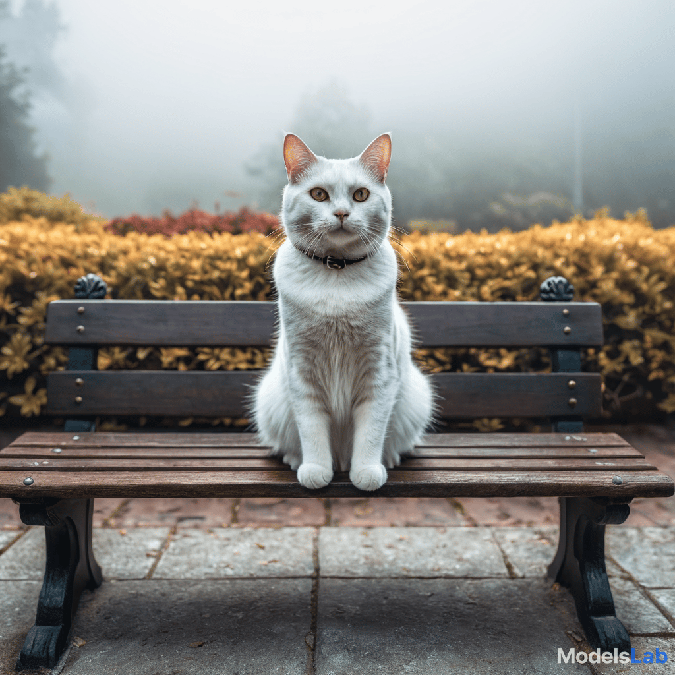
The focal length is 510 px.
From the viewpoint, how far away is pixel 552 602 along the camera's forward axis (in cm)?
183

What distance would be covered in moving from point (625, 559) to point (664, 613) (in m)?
0.38

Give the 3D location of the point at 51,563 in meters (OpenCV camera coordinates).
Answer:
(-0.93, 0.73, 1.65)

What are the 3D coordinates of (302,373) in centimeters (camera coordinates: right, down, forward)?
(-11, 11, 152)

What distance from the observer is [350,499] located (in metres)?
2.86

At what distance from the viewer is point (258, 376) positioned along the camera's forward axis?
2.21 metres

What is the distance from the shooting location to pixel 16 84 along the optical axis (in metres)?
9.98

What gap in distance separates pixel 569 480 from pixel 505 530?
1066 mm

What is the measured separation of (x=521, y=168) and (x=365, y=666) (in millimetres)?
10008

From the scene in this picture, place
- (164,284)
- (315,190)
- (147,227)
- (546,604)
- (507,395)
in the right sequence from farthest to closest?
(147,227), (164,284), (507,395), (546,604), (315,190)

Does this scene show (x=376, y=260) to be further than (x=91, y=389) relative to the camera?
No

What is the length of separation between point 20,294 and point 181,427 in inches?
51.5

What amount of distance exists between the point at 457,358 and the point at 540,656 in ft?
5.69

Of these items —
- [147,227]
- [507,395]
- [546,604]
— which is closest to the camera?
[546,604]

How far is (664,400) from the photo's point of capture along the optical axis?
3.54 metres

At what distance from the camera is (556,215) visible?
9.68m

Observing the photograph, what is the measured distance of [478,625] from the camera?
5.57ft

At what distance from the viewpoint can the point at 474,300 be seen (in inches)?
118

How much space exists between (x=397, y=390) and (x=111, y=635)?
1221 millimetres

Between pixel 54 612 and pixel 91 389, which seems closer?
pixel 54 612

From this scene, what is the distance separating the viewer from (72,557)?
167cm

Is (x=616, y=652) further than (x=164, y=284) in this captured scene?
No

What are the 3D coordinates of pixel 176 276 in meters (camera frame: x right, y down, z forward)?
(-0.92, -0.35, 2.89)
